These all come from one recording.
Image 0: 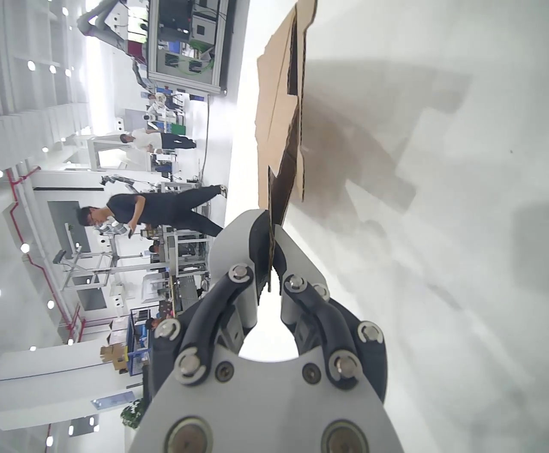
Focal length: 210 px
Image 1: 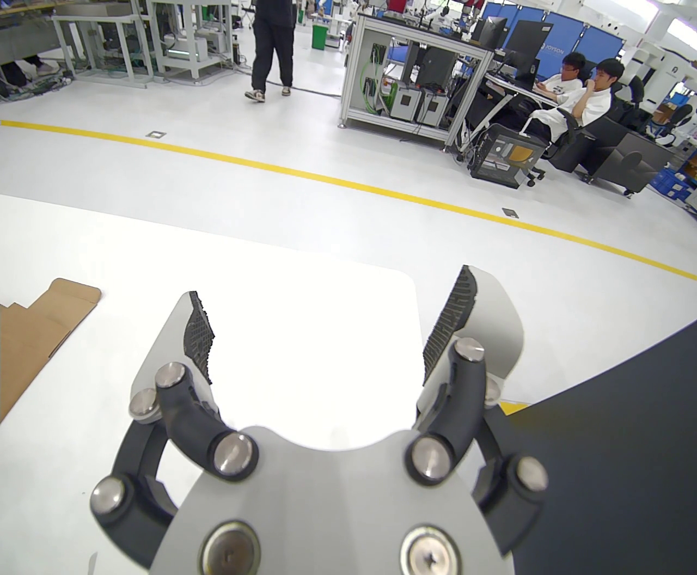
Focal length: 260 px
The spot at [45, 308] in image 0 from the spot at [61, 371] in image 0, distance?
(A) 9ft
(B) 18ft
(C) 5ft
(C) 5ft
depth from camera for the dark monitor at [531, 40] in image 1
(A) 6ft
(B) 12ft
(A) 6ft
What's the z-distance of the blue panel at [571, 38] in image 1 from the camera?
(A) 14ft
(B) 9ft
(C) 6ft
(A) 14ft
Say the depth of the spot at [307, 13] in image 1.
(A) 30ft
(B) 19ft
(B) 19ft
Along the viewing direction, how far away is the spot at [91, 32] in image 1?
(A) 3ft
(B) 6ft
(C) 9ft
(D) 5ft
(C) 9ft
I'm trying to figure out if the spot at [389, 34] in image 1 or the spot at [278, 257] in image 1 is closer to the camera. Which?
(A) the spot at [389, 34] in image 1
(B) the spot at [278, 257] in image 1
(B) the spot at [278, 257] in image 1
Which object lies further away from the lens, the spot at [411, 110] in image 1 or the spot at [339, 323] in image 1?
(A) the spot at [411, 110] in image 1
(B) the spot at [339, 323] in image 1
(A) the spot at [411, 110] in image 1
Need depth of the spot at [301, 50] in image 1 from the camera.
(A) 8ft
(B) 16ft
(B) 16ft
